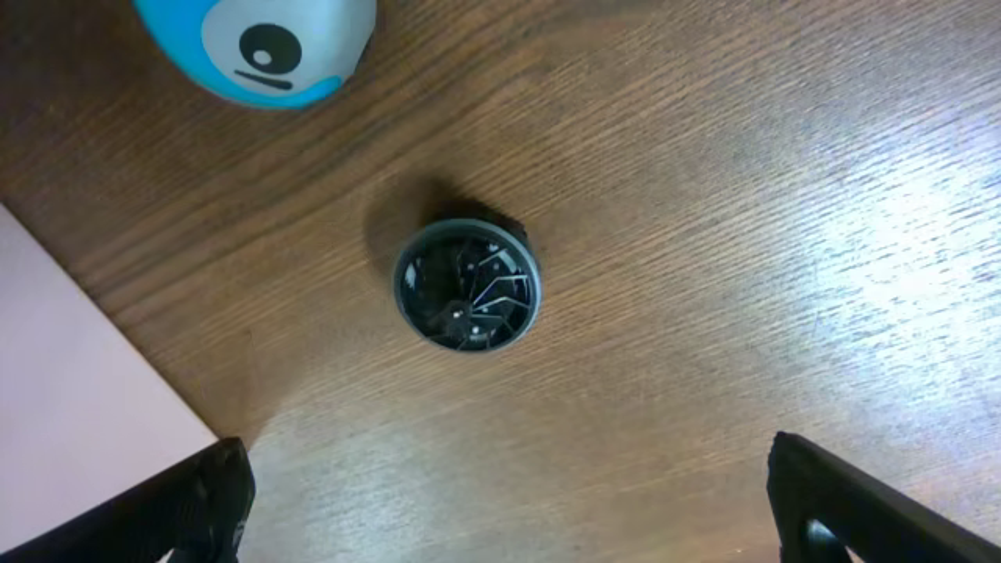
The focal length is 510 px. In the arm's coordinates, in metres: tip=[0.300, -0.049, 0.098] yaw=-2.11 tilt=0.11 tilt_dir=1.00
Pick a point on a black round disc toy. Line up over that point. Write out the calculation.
Black round disc toy: at (466, 283)
Where the gripper would land: (525, 278)
Offset right in the image ≈ -0.020 m
Offset up in the image ≈ -0.002 m
Image right, in the arm's axes = (cos(yaw), sin(yaw)) = (cos(-2.11), sin(-2.11)) = (-0.513, -0.858)
Image up, in the arm's axes = (-sin(yaw), cos(yaw)) = (0.858, -0.513)
Move = offset right × image right + offset up × image up = -0.020 × (-0.513, -0.858) + (-0.002) × (0.858, -0.513) = (0.009, 0.018) m
New position = tip + move = (0.300, -0.049) + (0.009, 0.018) = (0.309, -0.031) m
Distance to move = √(0.009² + 0.018²) = 0.02012 m
Lined up before the move (within 0.02 m)? 0.02012 ≥ 0.02, so no
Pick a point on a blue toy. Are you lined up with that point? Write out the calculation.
Blue toy: at (269, 52)
Where the gripper would land: (525, 278)
Offset right in the image ≈ -0.061 m
Offset up in the image ≈ 0.071 m
Image right, in the arm's axes = (cos(yaw), sin(yaw)) = (cos(-2.11), sin(-2.11)) = (-0.513, -0.858)
Image up, in the arm's axes = (-sin(yaw), cos(yaw)) = (0.858, -0.513)
Move = offset right × image right + offset up × image up = -0.061 × (-0.513, -0.858) + 0.071 × (0.858, -0.513) = (0.092, 0.016) m
New position = tip + move = (0.300, -0.049) + (0.092, 0.016) = (0.392, -0.033) m
Distance to move = √(0.092² + 0.016²) = 0.093 m
Lined up (within 0.02 m)? 0.093 ≥ 0.02, so no
